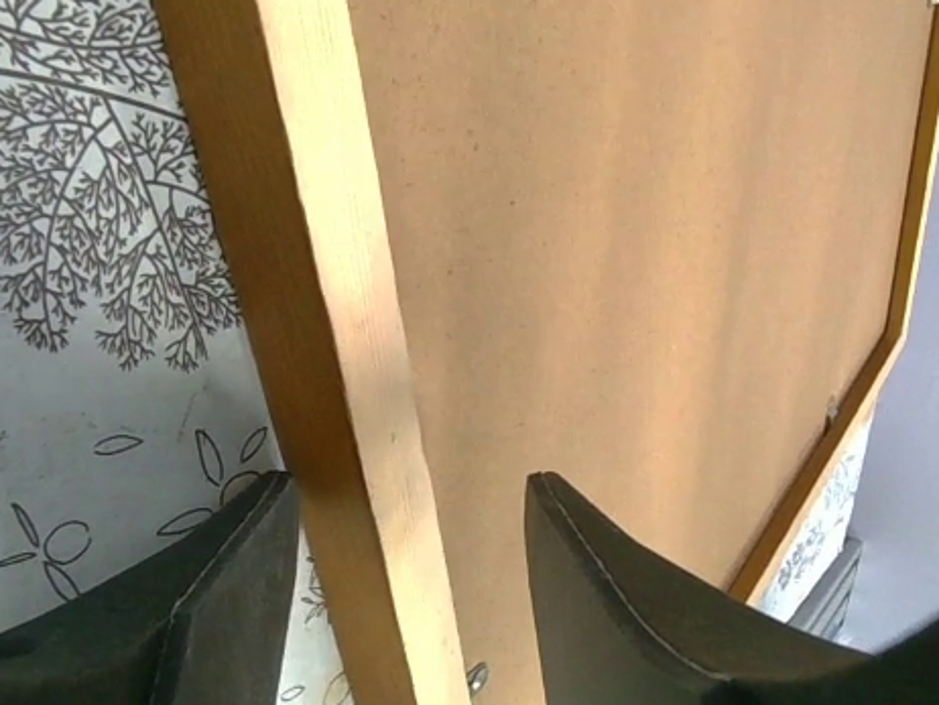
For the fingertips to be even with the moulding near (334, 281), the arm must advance 0.3 inches.
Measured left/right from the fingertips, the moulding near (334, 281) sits 0.4 inches to the left.
